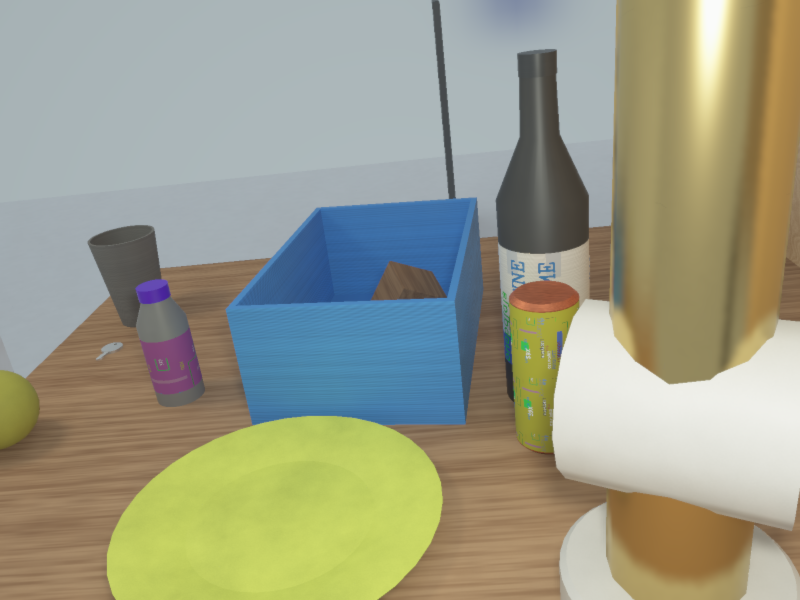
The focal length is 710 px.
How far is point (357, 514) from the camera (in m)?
0.526
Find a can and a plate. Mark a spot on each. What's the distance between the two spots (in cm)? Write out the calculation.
Can: at (538, 356), depth ~ 53.3 cm
Plate: at (280, 516), depth ~ 53.4 cm
Gap in the image plane ~ 22.9 cm
Depth gap = 53.4 - 53.3 = 0.1 cm
Distance = sqrt(gap in the image plane**2 + depth gap**2) = sqrt(22.9**2 + 0.1**2) = 22.9 cm
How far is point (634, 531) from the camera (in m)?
0.372
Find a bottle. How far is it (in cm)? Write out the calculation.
Location: (168, 346)
Edges: (149, 281), (185, 404)
Size in pixels = sqrt((185 - 149)**2 + (404 - 281)**2) = 128 px
Real size ~ 12.9 cm
Distance from the camera = focal length * real size / size in pixels = 710 * 12.9 / 128 = 71.6 cm
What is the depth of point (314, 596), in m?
0.450
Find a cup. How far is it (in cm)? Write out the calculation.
Location: (126, 265)
Edges: (106, 284), (158, 262)
Size in pixels = sqrt((158 - 106)**2 + (284 - 262)**2) = 56 px
Real size ~ 6.8 cm
Distance from the camera = focal length * real size / size in pixels = 710 * 6.8 / 56 = 86.2 cm
